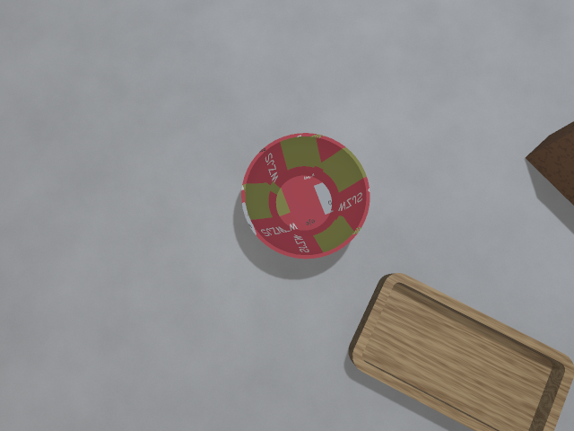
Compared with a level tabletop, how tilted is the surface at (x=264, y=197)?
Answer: 53°.
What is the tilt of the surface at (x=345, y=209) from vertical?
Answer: 37°.
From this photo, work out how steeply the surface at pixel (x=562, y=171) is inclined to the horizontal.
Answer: 90°.
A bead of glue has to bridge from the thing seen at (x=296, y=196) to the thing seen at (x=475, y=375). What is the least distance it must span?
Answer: 35 mm.
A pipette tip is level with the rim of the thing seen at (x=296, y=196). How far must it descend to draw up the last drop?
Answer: 26 mm.
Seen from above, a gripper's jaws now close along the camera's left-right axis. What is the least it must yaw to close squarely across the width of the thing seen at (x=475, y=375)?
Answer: 64°.
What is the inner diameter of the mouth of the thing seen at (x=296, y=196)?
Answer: 76 mm.
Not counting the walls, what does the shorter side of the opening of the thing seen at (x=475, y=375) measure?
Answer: 54 mm.
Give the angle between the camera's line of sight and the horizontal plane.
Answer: 80°.
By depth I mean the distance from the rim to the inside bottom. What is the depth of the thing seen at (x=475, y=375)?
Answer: 12 mm.
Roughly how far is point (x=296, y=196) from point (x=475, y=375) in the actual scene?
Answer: 163 mm.
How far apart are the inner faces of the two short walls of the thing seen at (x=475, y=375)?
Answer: 115 mm.
